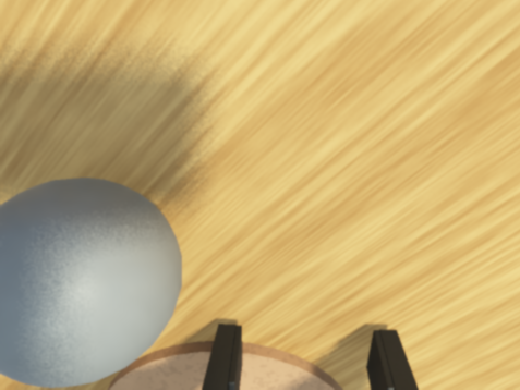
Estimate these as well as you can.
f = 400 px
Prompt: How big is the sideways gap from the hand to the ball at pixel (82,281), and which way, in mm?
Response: 41 mm left

